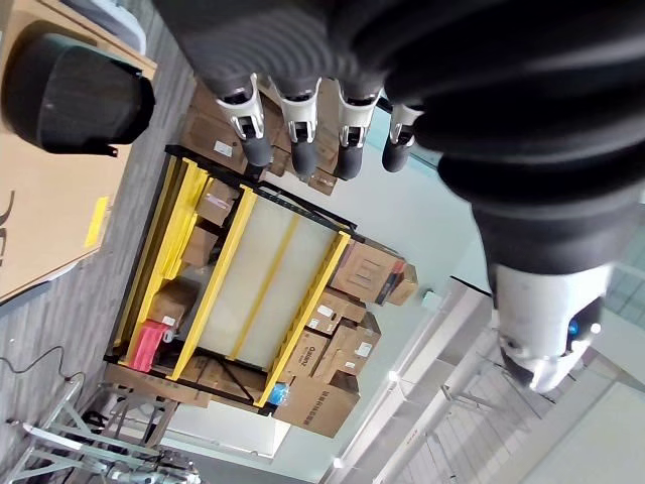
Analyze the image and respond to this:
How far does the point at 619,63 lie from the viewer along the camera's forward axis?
47 millimetres

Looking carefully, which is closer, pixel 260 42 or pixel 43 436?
pixel 260 42

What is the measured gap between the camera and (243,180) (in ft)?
6.54

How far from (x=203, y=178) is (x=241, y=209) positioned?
28.8cm

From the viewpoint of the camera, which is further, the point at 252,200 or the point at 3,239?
the point at 252,200

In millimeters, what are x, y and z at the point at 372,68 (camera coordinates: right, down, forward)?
(9, -40, 66)

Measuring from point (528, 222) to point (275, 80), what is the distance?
72 millimetres

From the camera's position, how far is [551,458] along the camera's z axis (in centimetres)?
200.2

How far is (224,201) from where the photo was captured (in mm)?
2001

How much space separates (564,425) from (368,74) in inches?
106.30

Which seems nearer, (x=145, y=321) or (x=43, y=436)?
(x=43, y=436)

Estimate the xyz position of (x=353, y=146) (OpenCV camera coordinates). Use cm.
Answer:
(1.3, -6.2, 17.0)

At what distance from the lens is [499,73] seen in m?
0.05

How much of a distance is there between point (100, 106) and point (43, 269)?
292mm

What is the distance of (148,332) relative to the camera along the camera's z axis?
234.1cm

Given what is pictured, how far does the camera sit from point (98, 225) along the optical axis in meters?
0.63

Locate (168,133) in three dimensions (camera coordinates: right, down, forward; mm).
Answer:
(-937, -741, 1835)

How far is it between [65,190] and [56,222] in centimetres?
5.7

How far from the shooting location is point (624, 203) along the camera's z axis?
68mm

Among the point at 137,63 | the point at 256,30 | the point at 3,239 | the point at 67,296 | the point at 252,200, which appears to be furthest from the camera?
the point at 252,200

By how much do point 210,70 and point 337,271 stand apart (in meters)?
2.30

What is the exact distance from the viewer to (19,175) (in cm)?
39.9

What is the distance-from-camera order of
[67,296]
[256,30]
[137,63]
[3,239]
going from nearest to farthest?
1. [256,30]
2. [3,239]
3. [137,63]
4. [67,296]
